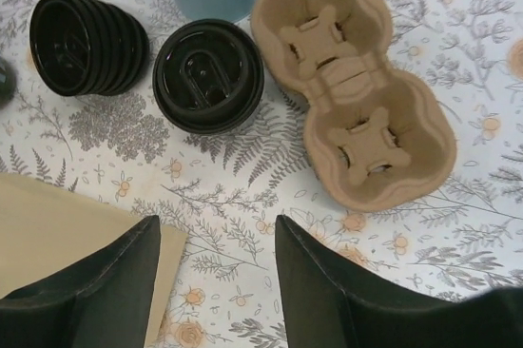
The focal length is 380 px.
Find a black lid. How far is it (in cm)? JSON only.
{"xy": [207, 77], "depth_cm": 27.9}
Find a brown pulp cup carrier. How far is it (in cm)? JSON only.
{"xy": [381, 144], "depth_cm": 33.0}
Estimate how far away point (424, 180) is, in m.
0.286
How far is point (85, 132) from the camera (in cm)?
41.6
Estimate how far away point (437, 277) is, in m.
0.332
